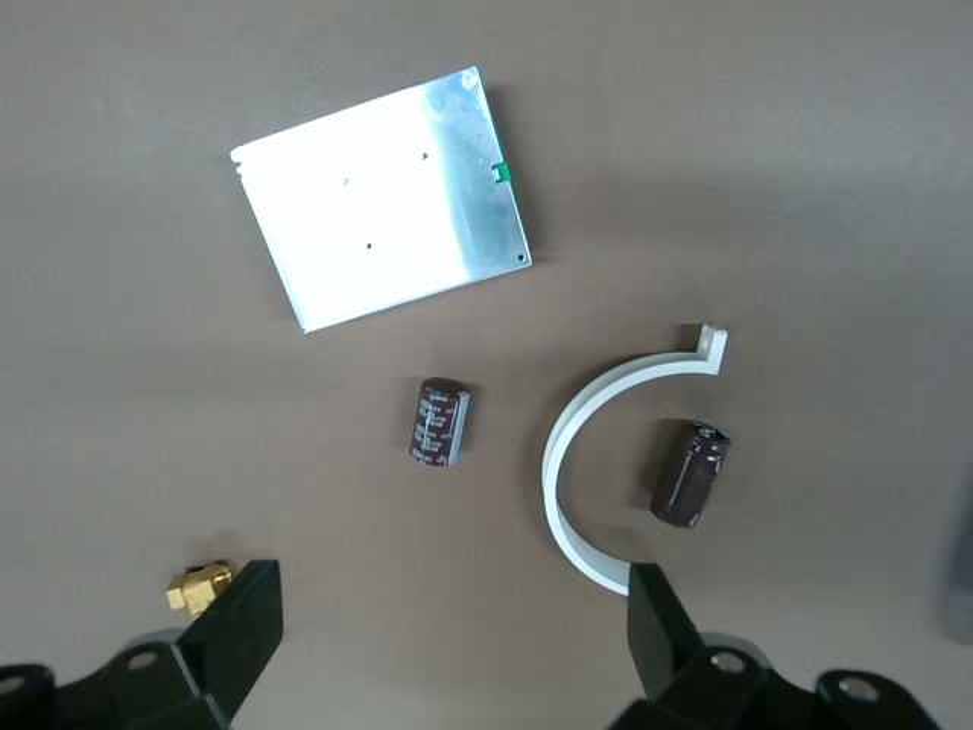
If the photo were rotated 180 degrees, which side of the small dark capacitor at pixel (444, 399) would the dark brown electrolytic capacitor at pixel (690, 470) be on, right or left?
Answer: left
If a pointer moved straight across the picture from right to left, would it pass the small dark capacitor at pixel (444, 399) before the white curved bracket?
Answer: no
With y growing downward, would a filter keeping objects whose y is smaller than the y of the small dark capacitor at pixel (444, 399) keep the white curved bracket?
Answer: no
A caption banner slides in from one edge of the photo. From which edge, bottom or top, must it come to cover the small dark capacitor at pixel (444, 399) before the white curved bracket?
Answer: top
